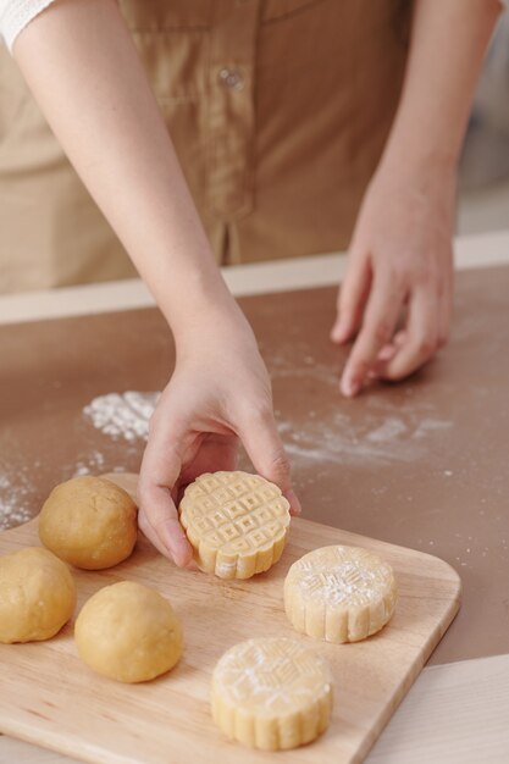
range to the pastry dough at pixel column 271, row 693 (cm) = 88
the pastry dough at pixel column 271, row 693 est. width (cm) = 6
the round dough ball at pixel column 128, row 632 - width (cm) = 6
